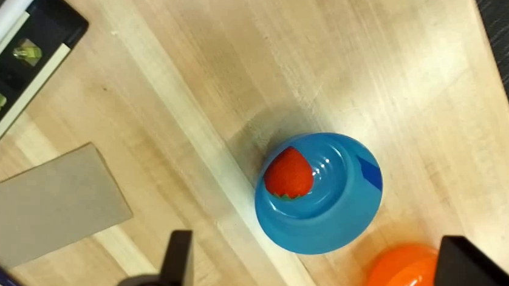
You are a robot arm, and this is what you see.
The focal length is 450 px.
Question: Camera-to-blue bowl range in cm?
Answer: Approximately 44.9cm.

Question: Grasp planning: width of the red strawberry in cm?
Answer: Approximately 4.3cm.

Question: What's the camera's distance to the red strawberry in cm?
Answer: Approximately 39.8cm.

